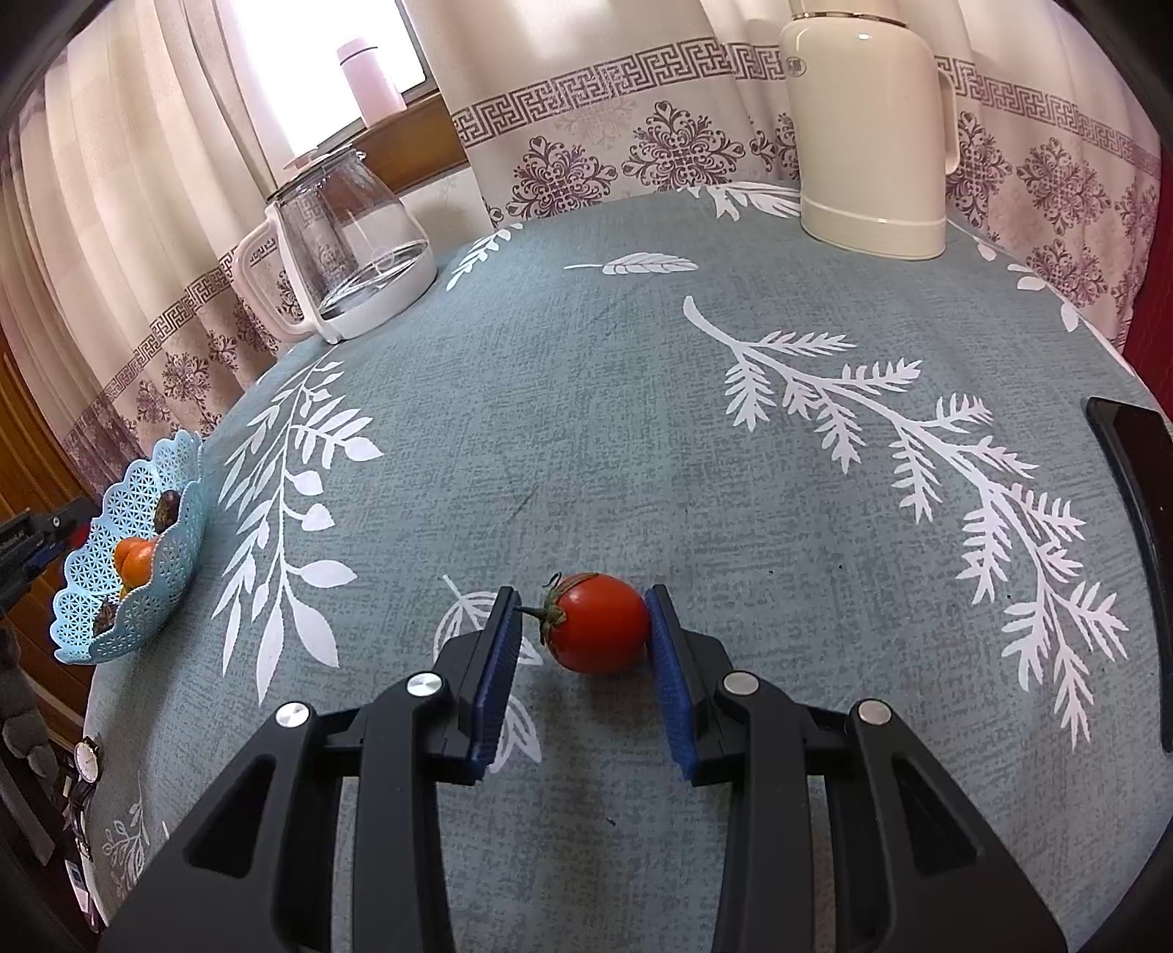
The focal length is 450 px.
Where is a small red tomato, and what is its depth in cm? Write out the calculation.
Location: (592, 616)
Opposite edges: (592, 572), (597, 673)
Size in pixels = √((597 − 592)² + (673 − 572)²) = 101 px
True size ≈ 2.6 cm
Depth = focal length × true size ÷ size in pixels = 450 × 2.6 ÷ 101 = 11.6 cm
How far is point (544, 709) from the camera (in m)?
0.12
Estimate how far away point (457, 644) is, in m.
0.09
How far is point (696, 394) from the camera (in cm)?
18.8
